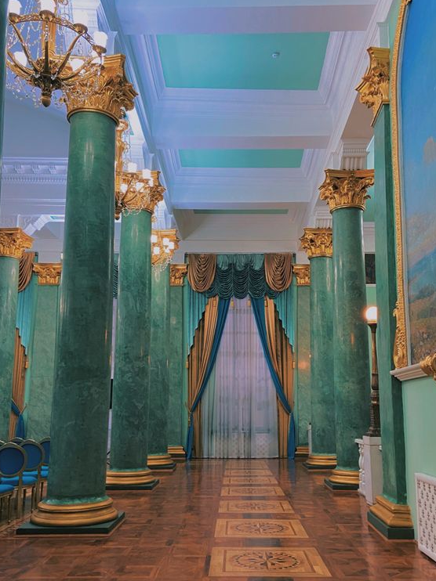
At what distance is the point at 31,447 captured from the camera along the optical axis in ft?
20.9

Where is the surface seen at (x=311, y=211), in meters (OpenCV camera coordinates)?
(1.84, -1.53, 10.87)

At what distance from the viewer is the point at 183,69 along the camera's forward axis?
7.92m

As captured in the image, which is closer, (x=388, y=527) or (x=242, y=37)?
(x=388, y=527)

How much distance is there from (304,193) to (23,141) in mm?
5284

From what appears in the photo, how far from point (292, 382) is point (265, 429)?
1290mm

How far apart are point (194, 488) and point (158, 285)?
4261 mm

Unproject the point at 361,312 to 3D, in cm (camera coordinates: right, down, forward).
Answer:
(199, 31, 761)

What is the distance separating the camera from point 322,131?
8456 millimetres

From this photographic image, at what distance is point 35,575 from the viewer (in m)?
3.42

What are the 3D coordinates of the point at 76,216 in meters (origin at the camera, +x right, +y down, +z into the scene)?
(-1.28, -0.66, 5.10)

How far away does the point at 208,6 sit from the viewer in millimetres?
5958

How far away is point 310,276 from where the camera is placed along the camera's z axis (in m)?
10.5

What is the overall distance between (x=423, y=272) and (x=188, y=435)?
9.46m

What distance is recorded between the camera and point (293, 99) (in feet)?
27.9

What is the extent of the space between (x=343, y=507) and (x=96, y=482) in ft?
8.93

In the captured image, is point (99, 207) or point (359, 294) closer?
point (99, 207)

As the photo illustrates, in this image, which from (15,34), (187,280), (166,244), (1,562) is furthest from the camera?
(187,280)

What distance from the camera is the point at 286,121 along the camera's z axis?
853cm

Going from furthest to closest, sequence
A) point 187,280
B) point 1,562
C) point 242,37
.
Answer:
1. point 187,280
2. point 242,37
3. point 1,562

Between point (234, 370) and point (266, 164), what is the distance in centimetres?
502

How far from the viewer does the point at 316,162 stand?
1005cm
